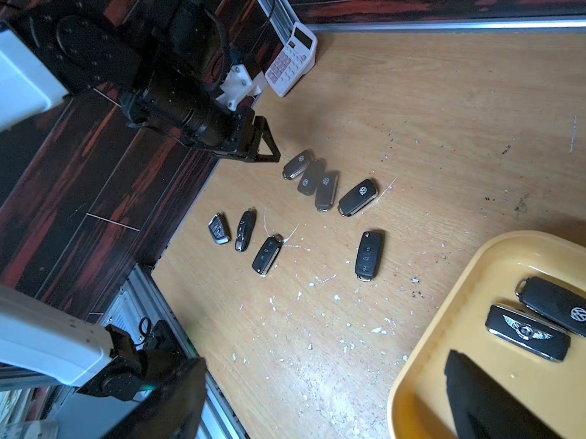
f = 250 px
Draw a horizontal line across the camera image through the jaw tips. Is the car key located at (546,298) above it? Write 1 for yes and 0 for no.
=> 1
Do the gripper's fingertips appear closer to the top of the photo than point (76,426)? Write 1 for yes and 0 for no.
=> 1
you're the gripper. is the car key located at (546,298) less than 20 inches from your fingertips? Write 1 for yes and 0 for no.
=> 1
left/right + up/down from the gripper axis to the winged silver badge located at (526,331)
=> 8.2 inches right, 4.7 inches down
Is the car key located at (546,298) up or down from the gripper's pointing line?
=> down
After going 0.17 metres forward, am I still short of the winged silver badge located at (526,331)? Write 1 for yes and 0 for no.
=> 0
